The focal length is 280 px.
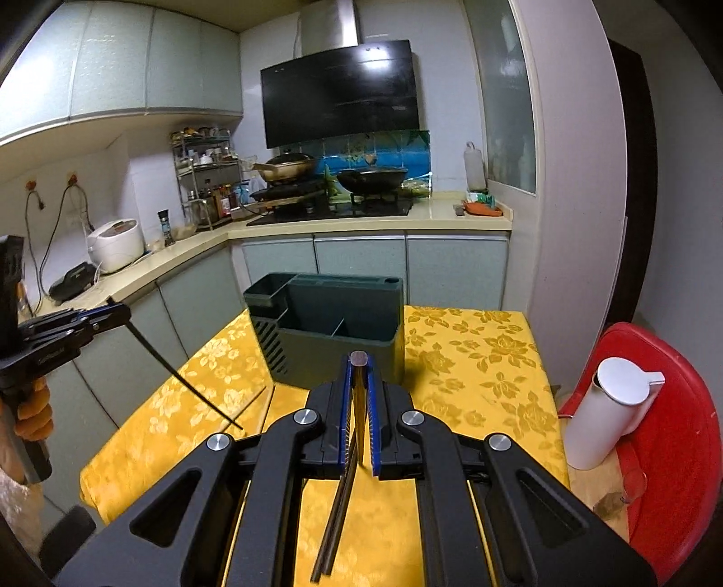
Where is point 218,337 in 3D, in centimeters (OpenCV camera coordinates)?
(-31.9, 9.2, 57.0)

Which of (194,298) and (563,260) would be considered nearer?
(563,260)

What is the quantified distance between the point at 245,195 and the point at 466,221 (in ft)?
4.109

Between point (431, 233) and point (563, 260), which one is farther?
point (431, 233)

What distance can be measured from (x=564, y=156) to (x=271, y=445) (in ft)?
2.669

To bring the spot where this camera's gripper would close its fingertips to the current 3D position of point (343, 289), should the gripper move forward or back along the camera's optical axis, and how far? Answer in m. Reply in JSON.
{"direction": "forward", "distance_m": 0.225}

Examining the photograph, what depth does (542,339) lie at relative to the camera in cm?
74.4

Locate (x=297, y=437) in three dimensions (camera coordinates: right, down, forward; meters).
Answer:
(-0.016, 0.037, 0.065)

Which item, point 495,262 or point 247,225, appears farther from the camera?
point 247,225

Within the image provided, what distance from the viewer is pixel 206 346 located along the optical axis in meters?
0.540

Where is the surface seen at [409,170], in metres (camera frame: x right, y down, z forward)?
(0.273, -0.683, 1.384)

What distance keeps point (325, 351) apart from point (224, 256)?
104.0 cm

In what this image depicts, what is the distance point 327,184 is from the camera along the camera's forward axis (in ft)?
4.996

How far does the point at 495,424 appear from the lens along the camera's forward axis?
1.013 ft

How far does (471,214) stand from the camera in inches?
38.50

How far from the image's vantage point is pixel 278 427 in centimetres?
6.8

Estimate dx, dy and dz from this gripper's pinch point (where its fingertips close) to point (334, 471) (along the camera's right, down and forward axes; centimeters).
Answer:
(-0.7, 0.7, -7.0)

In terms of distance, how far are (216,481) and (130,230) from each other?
1312 millimetres

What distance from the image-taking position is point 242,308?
1332 mm

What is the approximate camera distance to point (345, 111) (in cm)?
119.0

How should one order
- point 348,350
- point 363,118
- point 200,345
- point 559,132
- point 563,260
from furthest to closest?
point 363,118
point 200,345
point 563,260
point 559,132
point 348,350

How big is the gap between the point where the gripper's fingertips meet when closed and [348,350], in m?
0.214

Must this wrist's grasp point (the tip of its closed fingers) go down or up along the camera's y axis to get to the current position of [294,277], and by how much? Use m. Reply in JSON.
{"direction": "up", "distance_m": 0.065}

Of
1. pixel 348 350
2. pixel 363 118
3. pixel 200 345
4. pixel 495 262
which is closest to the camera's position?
pixel 348 350

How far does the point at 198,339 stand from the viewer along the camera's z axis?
1024 mm

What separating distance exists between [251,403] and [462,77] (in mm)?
1654

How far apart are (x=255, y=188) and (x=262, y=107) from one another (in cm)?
50.9
